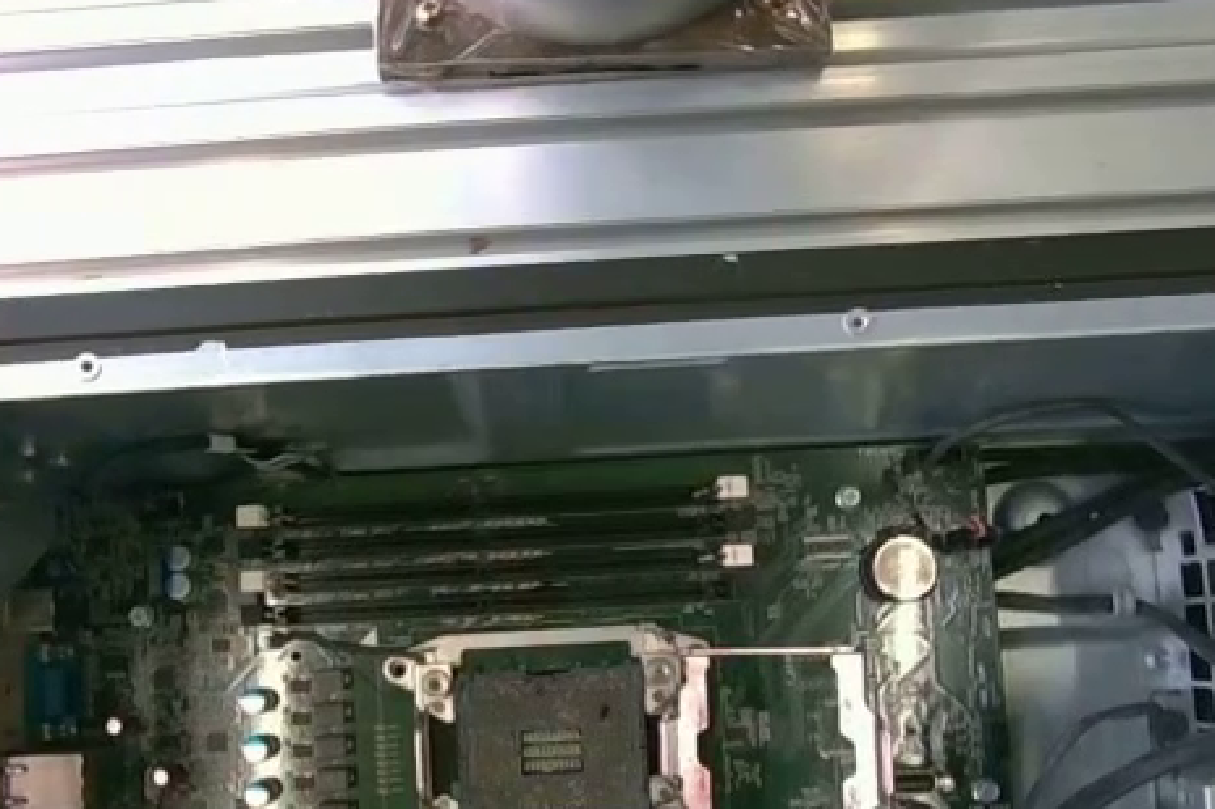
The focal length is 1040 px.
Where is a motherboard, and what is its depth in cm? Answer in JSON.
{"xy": [307, 671], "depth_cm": 33.0}
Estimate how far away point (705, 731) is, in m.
0.323
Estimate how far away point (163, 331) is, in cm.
18.7
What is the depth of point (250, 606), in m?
0.312
